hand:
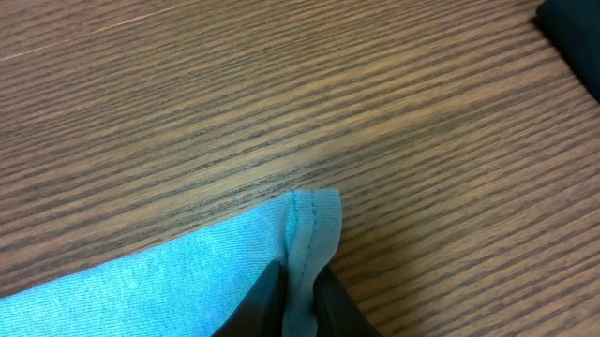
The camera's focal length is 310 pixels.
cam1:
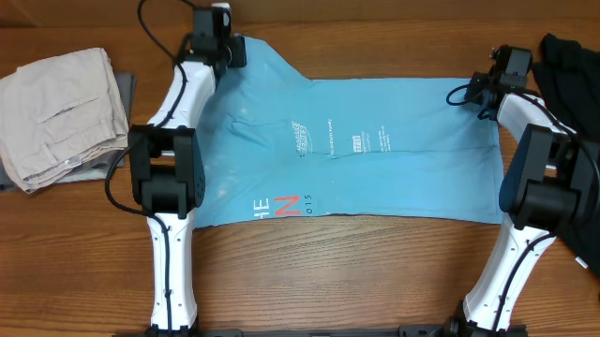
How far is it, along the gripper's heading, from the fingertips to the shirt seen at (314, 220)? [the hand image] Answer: roughly 1.2 cm
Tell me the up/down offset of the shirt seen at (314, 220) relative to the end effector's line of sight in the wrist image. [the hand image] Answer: up by 1.3 cm
